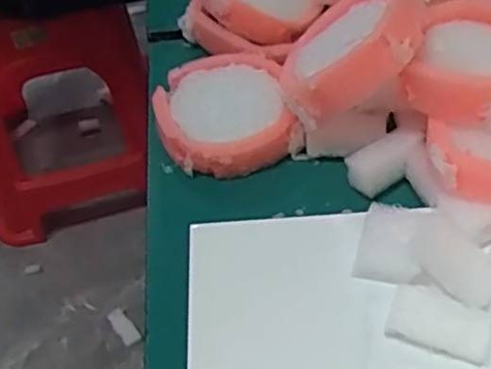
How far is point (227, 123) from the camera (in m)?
0.455
